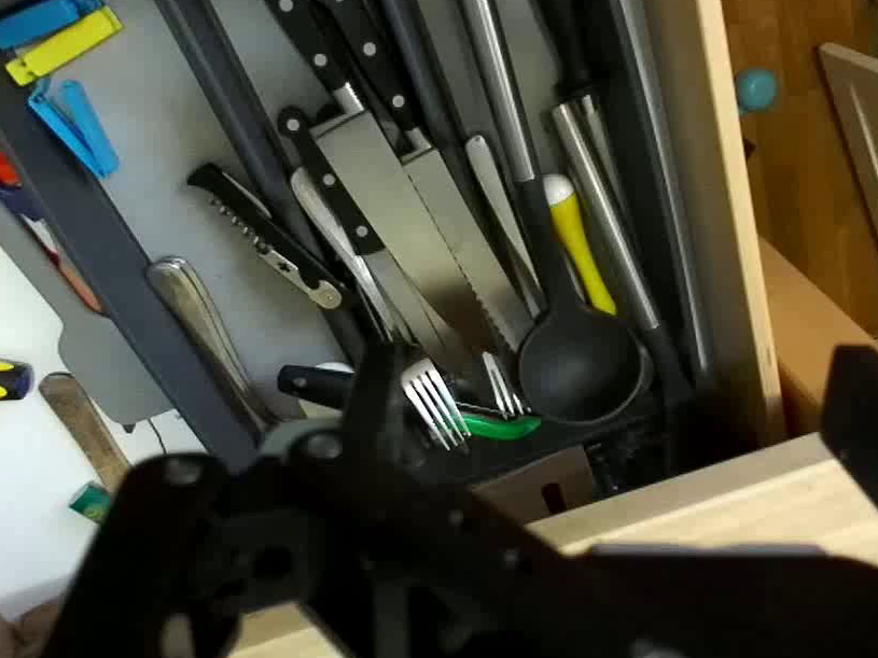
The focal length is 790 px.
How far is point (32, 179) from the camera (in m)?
0.431
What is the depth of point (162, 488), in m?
0.104
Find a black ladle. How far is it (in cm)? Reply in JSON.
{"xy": [581, 367], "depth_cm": 54.7}
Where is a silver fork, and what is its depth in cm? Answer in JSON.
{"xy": [423, 383], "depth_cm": 54.2}
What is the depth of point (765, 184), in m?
1.356
